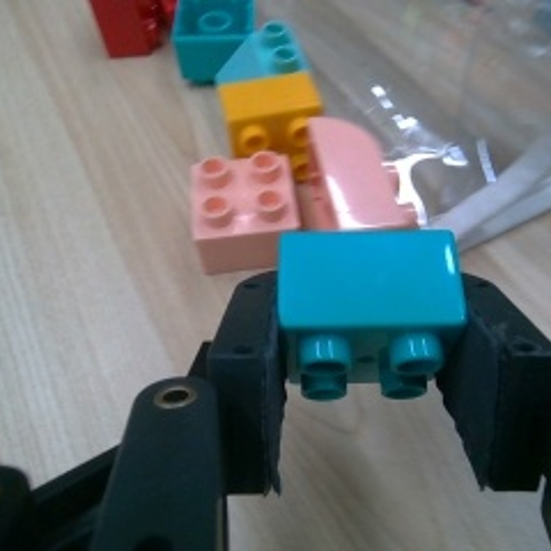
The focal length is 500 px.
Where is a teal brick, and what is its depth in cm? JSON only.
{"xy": [269, 56], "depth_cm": 18.0}
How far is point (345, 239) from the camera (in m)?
0.09
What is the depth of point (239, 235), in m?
0.15
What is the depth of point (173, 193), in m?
0.18
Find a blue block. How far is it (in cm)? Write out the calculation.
Location: (370, 283)
Endpoints: (278, 314), (464, 314)
Span in the image = 464 - 278 = 186 px
Actual span ≈ 3.0 cm
Distance from the camera = focal length * actual span / span in the image = 500 * 3.0 / 186 = 8.1 cm
